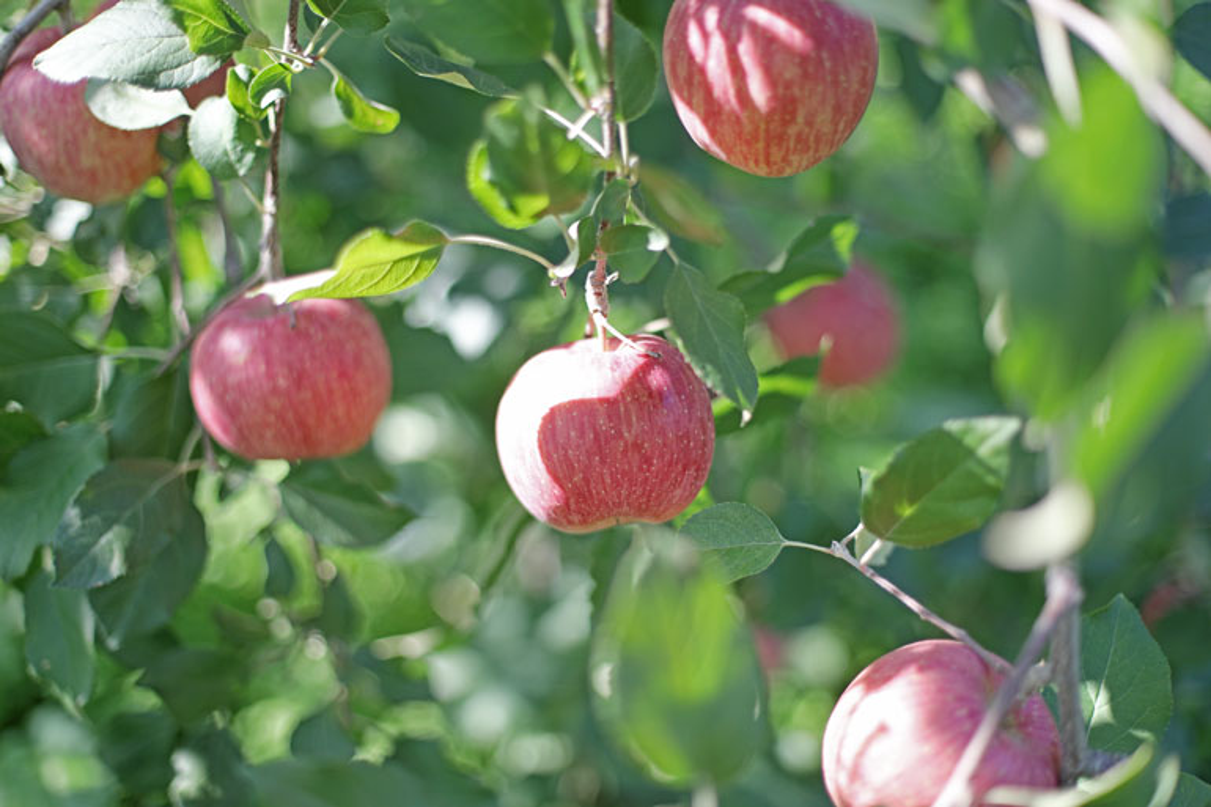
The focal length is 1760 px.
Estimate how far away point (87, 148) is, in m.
0.779
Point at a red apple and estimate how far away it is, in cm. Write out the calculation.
Position in the image: (606, 434)
Endpoints: (497, 445), (713, 422)
Apparent size = sqrt((713 - 497)**2 + (445 - 422)**2) = 217 px
Actual size ~ 8.4 cm
Depth = focal length * actual size / apparent size = 1760 * 8.4 / 217 = 68.1 cm
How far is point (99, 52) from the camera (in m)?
0.699
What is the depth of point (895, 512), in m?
0.674
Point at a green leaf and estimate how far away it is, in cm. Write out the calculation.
Position in the image: (677, 666)
Endpoints: (651, 534), (705, 779)
Apparent size = sqrt((705 - 651)**2 + (779 - 534)**2) = 251 px
Actual size ~ 6.9 cm
Depth = focal length * actual size / apparent size = 1760 * 6.9 / 251 = 48.4 cm
